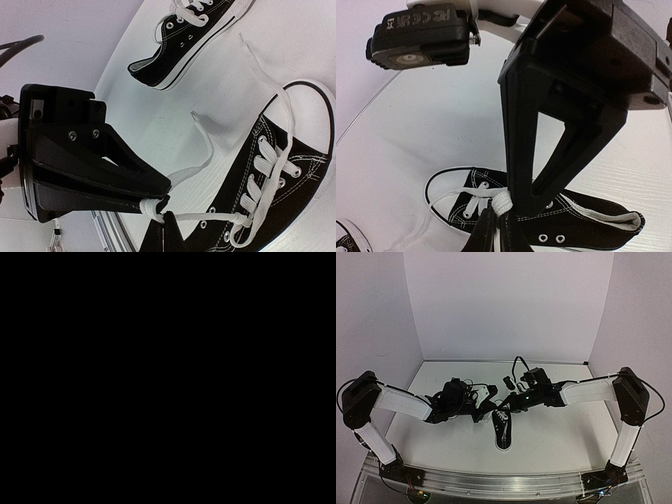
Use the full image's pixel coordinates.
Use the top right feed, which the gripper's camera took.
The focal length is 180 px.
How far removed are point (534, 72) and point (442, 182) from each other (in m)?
0.180

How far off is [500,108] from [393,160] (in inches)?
8.46

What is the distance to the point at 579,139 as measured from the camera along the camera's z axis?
0.292 ft

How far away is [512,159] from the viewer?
3.31 inches

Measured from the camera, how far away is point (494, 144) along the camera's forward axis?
0.270m

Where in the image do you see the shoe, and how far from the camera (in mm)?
(588, 220), 143 mm

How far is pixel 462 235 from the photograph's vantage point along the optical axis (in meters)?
0.190

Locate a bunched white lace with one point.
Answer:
(501, 201)

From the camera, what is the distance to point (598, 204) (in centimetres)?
15.6

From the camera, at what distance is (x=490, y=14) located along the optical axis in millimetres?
91

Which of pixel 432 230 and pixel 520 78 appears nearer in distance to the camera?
pixel 520 78

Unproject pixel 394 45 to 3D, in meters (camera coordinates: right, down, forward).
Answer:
(-0.046, -0.034, 0.064)

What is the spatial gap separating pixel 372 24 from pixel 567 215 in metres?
0.620

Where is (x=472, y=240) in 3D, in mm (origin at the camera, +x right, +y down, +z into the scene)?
(-11, 47, 61)

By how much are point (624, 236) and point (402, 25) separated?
0.799 ft

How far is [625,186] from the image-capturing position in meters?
0.192

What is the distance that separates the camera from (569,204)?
0.494 ft

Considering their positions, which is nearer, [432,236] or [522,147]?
[522,147]
